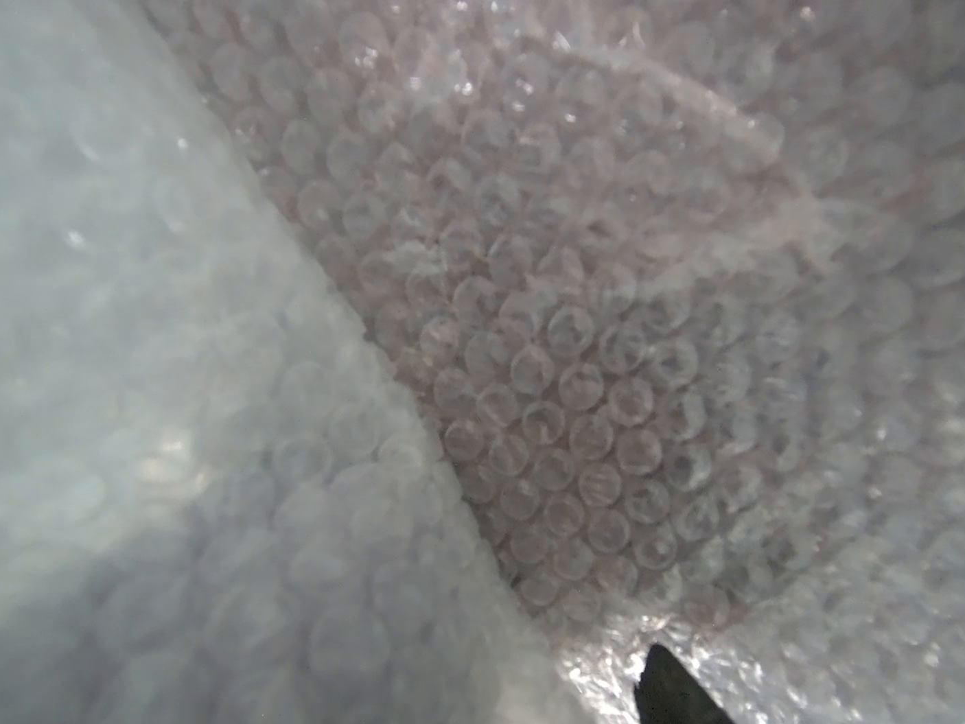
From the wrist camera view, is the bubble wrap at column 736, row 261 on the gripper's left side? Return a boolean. False
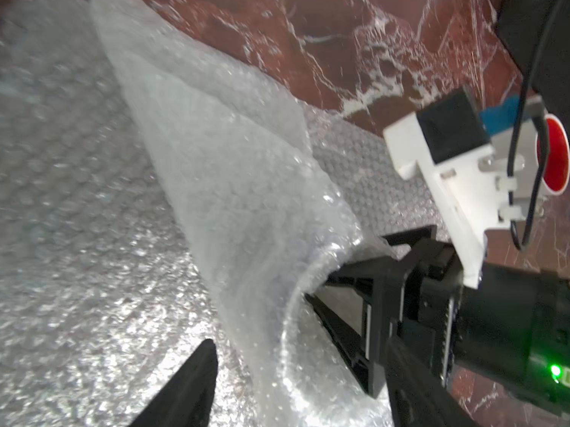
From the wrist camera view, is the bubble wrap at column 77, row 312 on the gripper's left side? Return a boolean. True
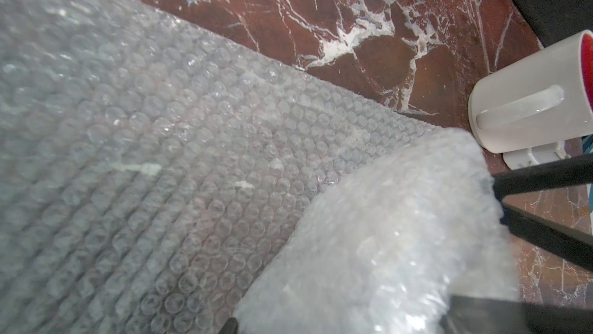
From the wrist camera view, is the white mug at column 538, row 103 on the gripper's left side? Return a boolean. False
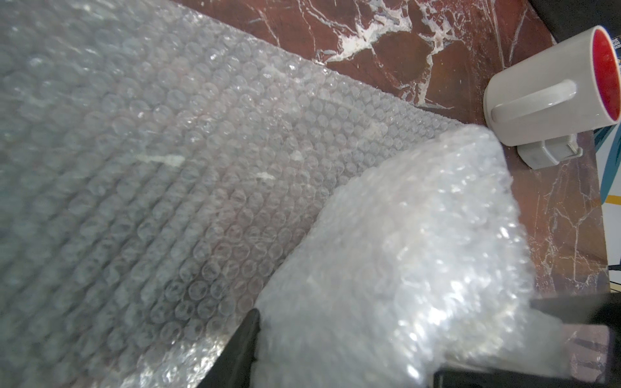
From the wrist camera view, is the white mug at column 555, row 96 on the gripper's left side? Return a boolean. False
